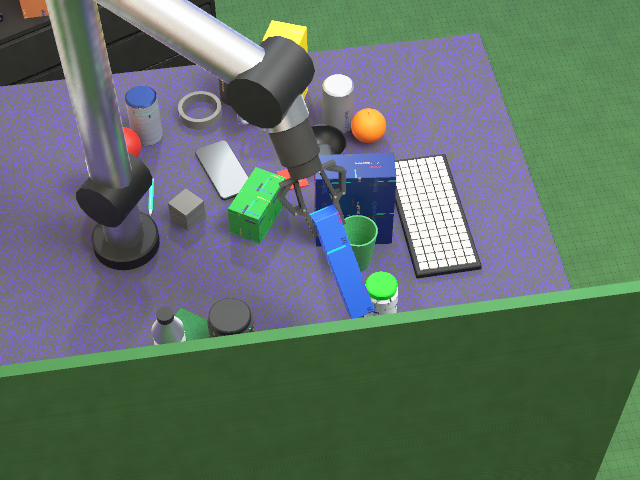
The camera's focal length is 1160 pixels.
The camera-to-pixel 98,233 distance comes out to 2.3 m.
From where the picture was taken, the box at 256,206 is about 2.3 m away.
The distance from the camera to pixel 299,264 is 2.3 m.
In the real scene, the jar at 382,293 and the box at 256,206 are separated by 0.3 m, point to point.
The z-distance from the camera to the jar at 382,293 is 2.1 m.
